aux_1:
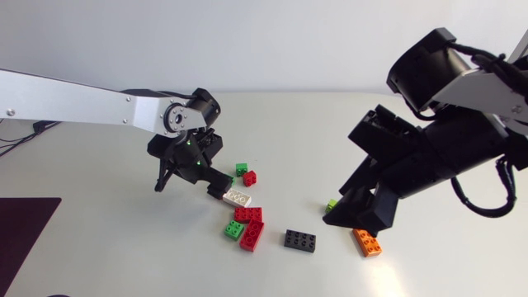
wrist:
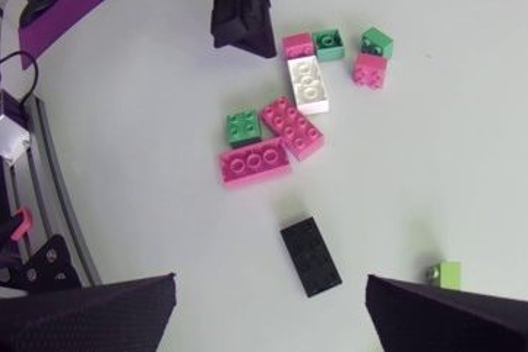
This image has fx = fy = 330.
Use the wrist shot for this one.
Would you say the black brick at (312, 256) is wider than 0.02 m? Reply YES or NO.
YES
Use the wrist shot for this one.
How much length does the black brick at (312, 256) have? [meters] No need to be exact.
approximately 0.07 m
